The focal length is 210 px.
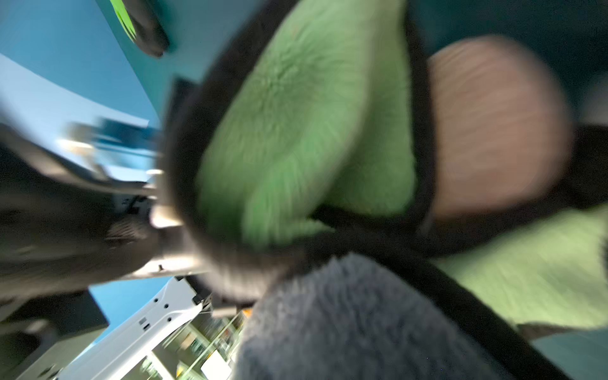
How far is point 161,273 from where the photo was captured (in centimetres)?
15.6

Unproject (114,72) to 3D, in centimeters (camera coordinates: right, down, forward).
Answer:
(-40.0, -22.7, 45.3)

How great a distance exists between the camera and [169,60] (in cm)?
32.0

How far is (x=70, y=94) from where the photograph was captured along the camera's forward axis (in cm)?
42.3

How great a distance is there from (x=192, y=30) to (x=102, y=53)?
1.163ft

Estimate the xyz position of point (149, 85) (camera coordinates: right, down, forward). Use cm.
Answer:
(-32.2, -19.9, 44.9)

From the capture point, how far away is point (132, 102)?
0.486 m

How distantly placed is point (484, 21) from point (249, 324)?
130 mm

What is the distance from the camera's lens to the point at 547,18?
71 millimetres

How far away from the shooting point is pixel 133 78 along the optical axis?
47.5 centimetres

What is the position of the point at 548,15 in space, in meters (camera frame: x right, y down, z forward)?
(0.082, -0.053, 0.070)

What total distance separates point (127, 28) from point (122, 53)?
0.225 m

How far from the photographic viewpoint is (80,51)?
0.414 metres

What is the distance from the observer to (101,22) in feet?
1.375

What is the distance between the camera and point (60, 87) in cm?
41.2

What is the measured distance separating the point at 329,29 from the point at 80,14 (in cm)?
61.0
